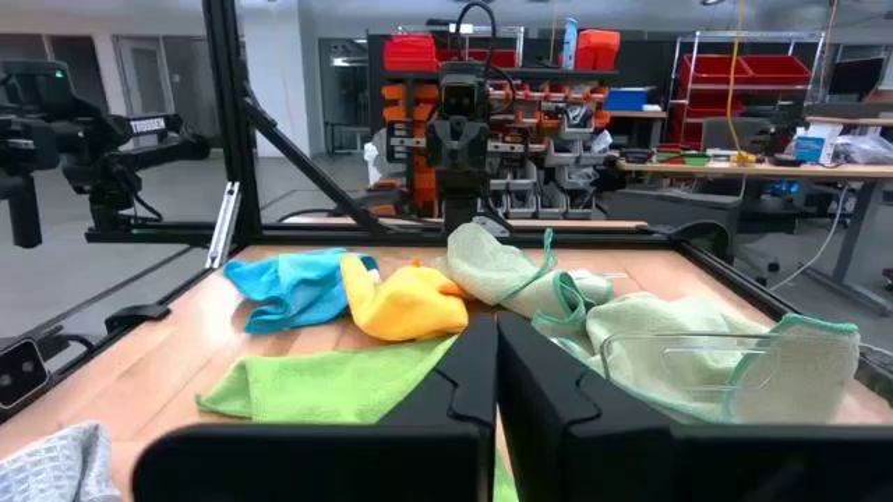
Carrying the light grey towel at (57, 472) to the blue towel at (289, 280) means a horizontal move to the right in the frame.
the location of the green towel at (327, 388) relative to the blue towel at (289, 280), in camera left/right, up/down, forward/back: 8 centimeters right, 8 centimeters down and 12 centimeters back
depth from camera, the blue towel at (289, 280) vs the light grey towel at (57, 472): farther
